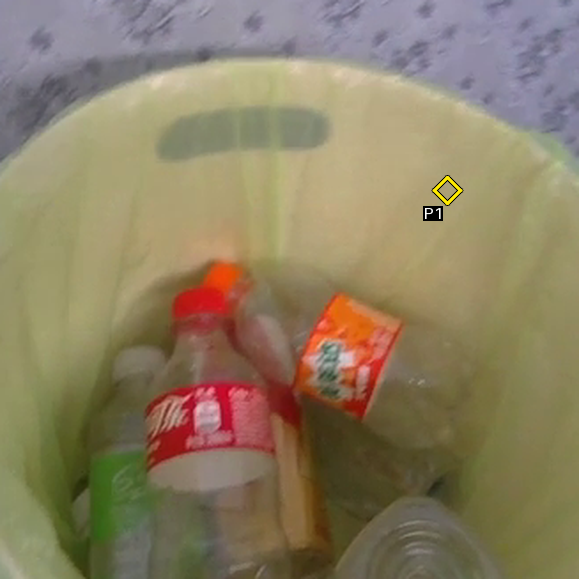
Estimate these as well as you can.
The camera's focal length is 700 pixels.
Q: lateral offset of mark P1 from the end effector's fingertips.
Just about 81mm right.
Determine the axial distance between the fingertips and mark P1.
246mm forward.
